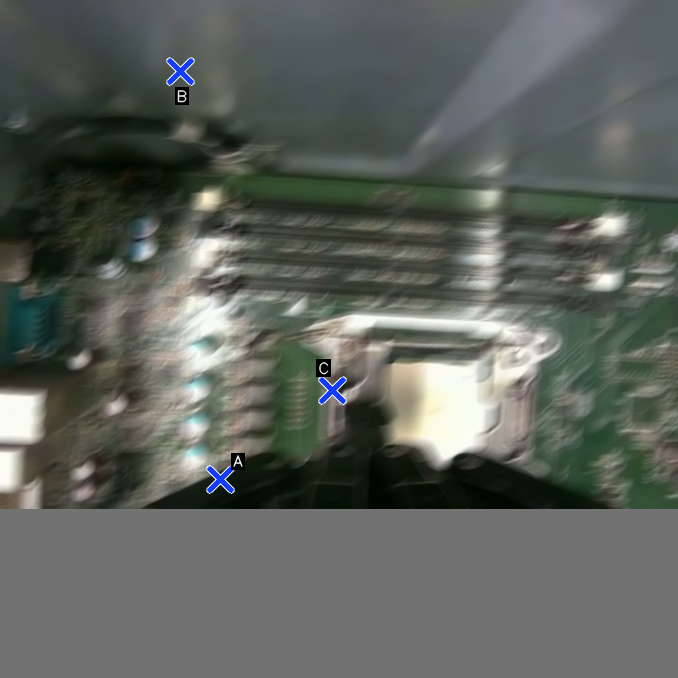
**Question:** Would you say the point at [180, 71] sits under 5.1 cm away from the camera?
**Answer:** No

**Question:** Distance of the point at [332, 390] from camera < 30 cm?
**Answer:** Yes

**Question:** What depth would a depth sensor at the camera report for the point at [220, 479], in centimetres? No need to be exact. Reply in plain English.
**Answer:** About 10 cm from the camera.

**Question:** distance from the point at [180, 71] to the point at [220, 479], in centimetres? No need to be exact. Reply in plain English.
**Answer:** It comes to 9 cm.

